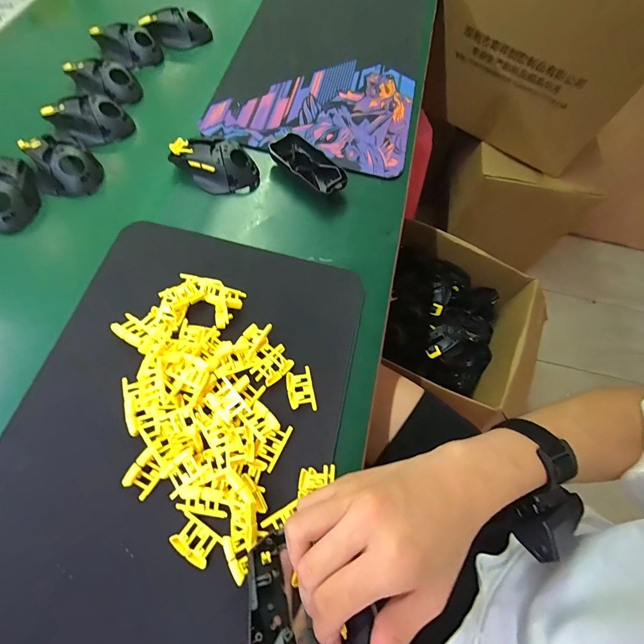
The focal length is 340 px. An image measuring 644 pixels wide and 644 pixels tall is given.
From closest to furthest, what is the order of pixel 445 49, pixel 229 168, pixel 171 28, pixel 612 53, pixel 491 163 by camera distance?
pixel 229 168 < pixel 171 28 < pixel 612 53 < pixel 445 49 < pixel 491 163

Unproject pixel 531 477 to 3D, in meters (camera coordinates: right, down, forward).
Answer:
(0.166, 0.123, 0.273)

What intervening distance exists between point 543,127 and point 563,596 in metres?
1.10

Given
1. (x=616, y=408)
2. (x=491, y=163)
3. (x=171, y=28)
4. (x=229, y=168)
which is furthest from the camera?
(x=491, y=163)

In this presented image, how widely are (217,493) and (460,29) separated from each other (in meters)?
1.11

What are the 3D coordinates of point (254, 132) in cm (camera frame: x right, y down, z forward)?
(-9.7, -27.2, 49.4)

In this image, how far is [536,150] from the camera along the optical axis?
1.06 metres

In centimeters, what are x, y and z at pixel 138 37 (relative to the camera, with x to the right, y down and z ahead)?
(-28.9, -44.8, 54.2)

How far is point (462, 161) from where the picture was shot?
114.6 centimetres

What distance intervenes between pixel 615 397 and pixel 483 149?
3.138ft

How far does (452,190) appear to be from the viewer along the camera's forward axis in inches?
49.91

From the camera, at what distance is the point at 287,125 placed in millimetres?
505

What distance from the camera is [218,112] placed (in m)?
0.50

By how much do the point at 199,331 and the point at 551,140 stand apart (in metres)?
1.15

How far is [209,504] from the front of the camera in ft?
0.99

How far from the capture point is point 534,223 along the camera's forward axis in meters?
1.15

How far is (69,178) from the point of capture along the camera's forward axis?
0.43 meters

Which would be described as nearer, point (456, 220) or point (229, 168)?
point (229, 168)

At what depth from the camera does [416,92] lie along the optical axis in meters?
0.57

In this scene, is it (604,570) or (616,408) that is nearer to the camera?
(604,570)

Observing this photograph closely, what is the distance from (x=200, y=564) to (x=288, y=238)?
0.35 m

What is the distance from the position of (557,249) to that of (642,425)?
120.9 cm

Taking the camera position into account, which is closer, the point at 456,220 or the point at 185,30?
the point at 185,30
